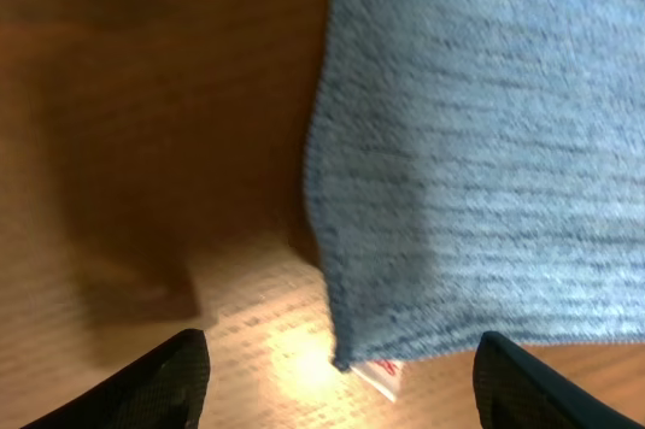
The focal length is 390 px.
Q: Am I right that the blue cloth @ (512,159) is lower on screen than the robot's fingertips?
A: no
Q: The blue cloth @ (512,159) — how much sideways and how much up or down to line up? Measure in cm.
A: right by 5.3; up by 3.5
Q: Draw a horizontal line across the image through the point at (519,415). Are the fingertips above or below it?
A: above
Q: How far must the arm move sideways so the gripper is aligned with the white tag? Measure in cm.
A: right by 1.4
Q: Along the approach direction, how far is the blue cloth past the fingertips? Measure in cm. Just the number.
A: 4.2
